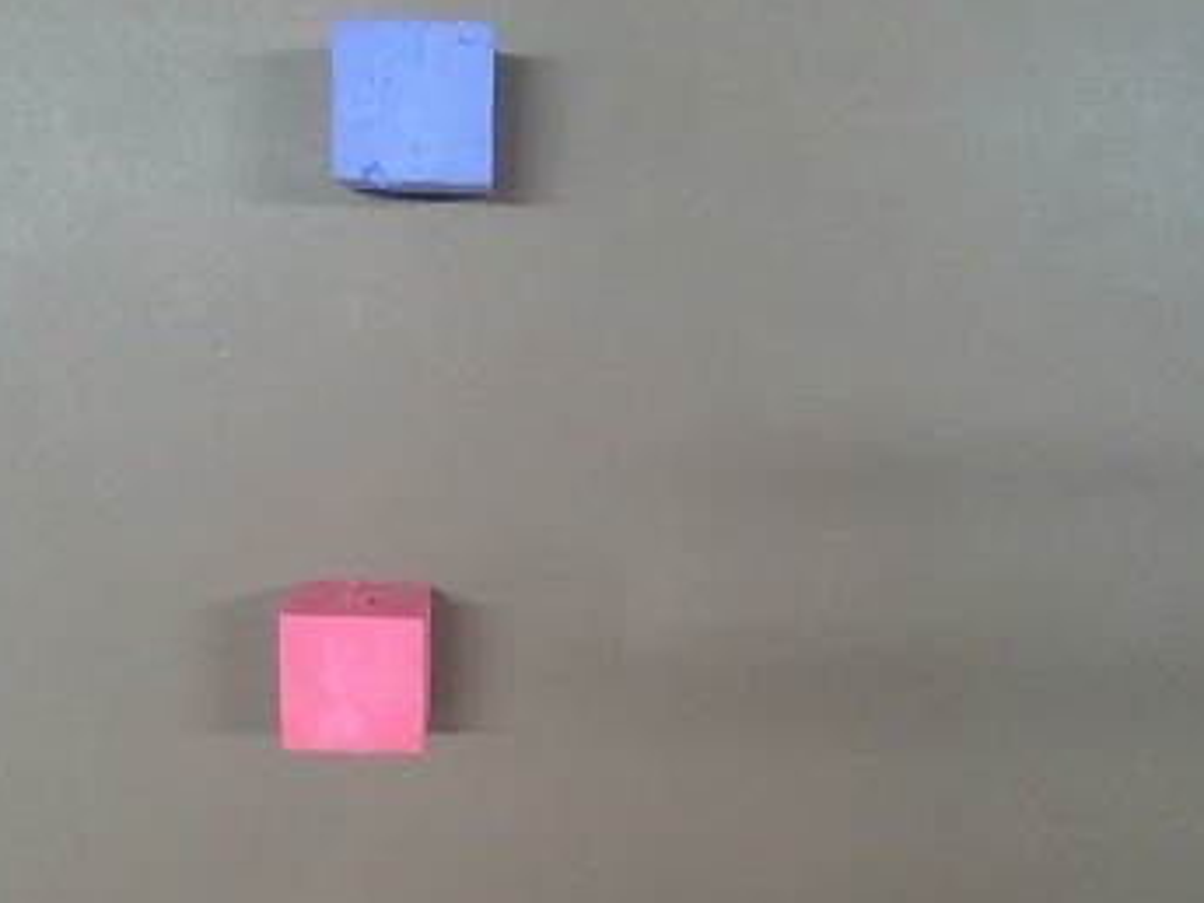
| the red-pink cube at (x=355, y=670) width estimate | 64 millimetres |
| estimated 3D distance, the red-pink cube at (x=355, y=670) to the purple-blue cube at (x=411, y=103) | 225 millimetres |
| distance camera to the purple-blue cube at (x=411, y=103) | 514 millimetres |
